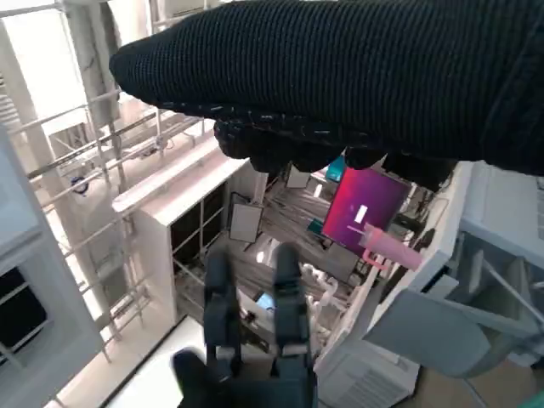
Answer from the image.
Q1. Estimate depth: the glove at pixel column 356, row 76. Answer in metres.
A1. The camera is 0.062m from the glove at pixel column 356, row 76.

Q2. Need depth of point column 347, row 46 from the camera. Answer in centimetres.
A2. Approximately 6.1cm.

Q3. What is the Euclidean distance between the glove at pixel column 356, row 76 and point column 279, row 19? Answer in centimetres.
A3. 1.9cm or so.

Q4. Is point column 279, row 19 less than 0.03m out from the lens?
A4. no

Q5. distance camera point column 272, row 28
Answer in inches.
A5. Roughly 2.6in from the viewpoint.

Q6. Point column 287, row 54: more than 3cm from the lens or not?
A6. yes

